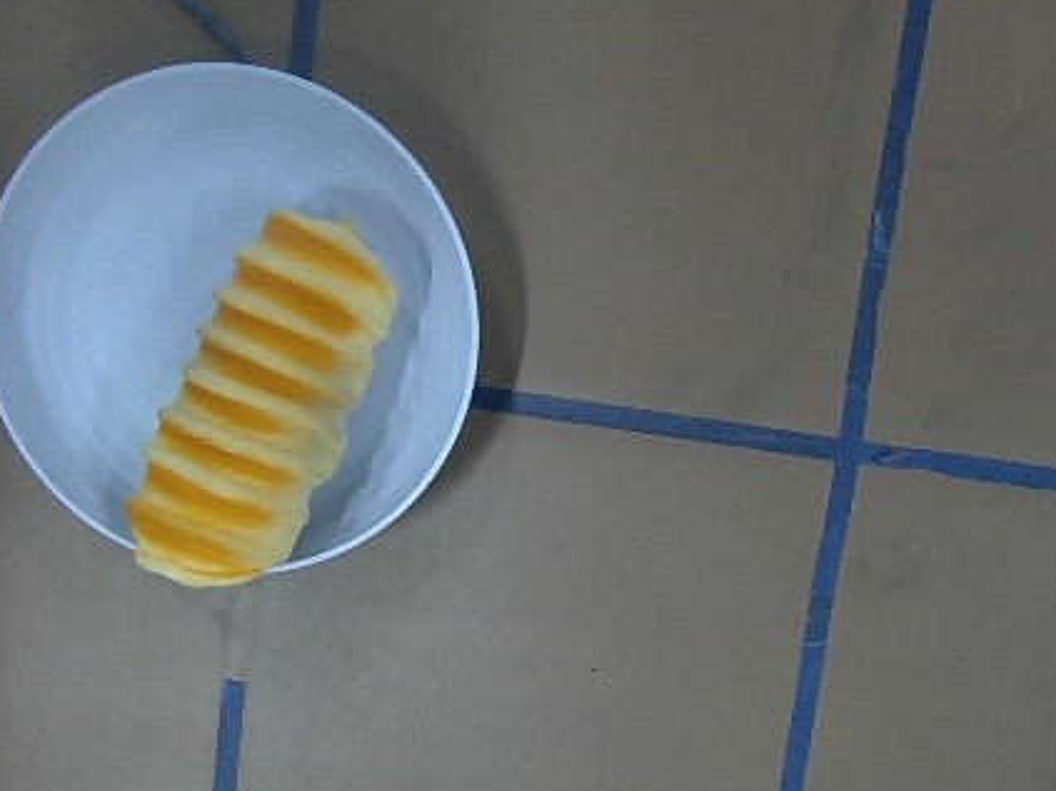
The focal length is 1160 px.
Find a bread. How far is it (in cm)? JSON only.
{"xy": [265, 400], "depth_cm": 43.7}
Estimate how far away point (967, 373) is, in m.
0.484
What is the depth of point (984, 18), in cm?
46.4
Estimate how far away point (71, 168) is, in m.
0.459
